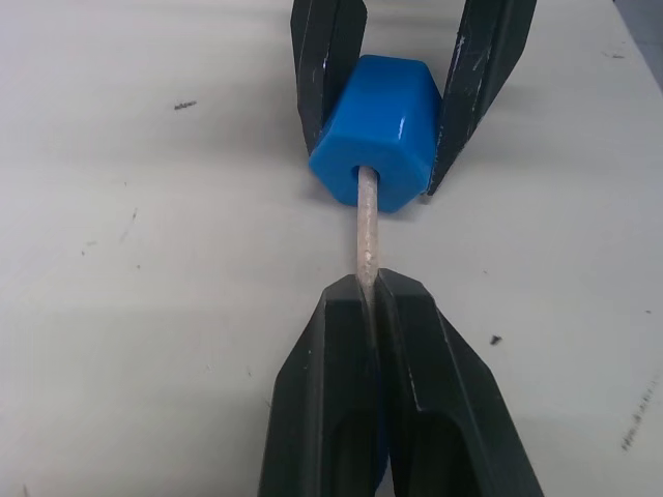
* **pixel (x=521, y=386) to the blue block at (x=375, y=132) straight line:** 2.6 in.
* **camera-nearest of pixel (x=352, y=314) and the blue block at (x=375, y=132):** Pixel (x=352, y=314).
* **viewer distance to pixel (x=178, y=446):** 3.3 in.
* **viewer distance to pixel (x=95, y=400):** 3.6 in.
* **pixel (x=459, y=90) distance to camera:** 3.8 in.
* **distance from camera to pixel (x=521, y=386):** 3.5 in.
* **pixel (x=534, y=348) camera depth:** 3.6 in.
